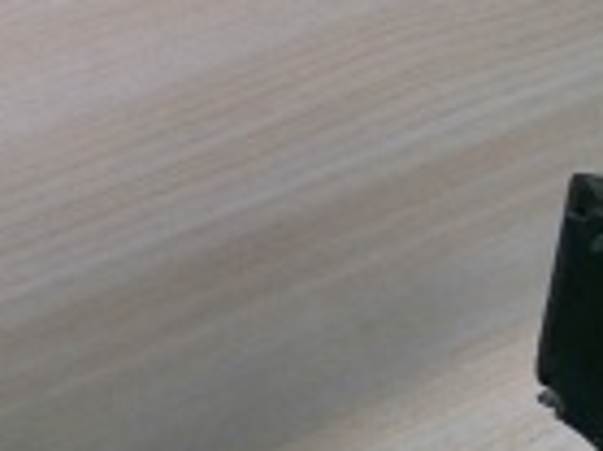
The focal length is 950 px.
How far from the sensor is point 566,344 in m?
0.100

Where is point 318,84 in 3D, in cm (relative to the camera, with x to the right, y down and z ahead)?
(0.2, -2.4, 16.8)

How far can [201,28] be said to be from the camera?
167 mm

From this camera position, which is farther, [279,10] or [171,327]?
[279,10]

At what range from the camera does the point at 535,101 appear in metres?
0.178

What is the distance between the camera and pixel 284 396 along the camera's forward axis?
140mm

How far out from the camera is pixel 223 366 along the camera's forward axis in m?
0.139

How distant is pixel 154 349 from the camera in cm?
13.7

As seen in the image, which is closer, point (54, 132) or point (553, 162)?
point (54, 132)

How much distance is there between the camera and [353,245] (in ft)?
0.507

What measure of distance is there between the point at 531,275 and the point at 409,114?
0.033 metres

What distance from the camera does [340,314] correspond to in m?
0.148

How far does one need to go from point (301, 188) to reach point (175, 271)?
26 mm

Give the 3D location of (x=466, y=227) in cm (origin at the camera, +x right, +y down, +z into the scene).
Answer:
(2.5, 0.0, 16.2)

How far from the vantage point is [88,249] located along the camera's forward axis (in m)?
0.142

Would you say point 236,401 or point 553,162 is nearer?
point 236,401

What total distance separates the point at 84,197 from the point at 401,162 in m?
0.053

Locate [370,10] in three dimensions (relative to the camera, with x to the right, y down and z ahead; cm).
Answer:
(1.2, -3.9, 17.9)

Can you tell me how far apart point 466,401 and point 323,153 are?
1.73 inches

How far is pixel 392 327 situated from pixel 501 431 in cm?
2.0
